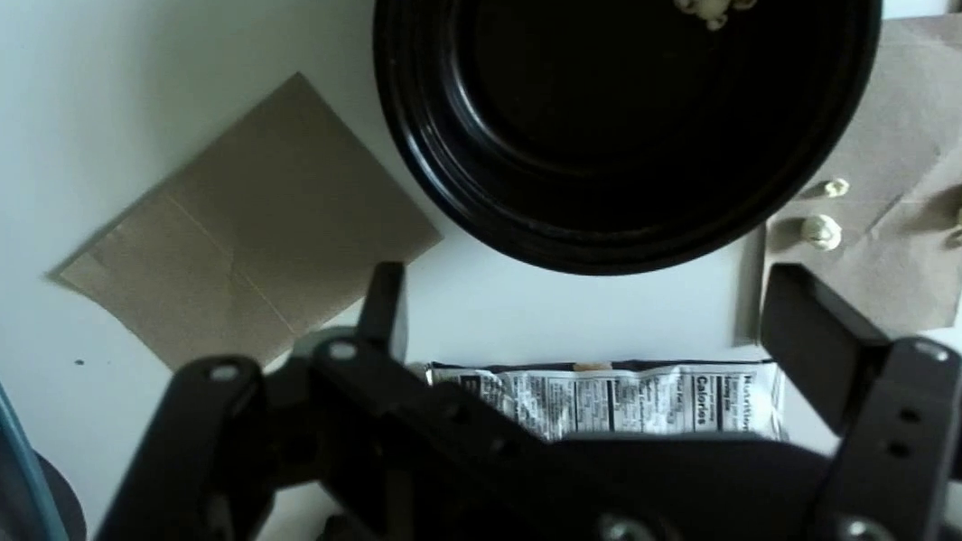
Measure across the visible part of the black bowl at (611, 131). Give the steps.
Real size: about 16.3 cm
Edge pixels: (378, 82), (865, 82)
Size in the image = 865 - 378 = 487 px
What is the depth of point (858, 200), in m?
0.293
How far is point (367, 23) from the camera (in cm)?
28.4
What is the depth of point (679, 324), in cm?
34.0
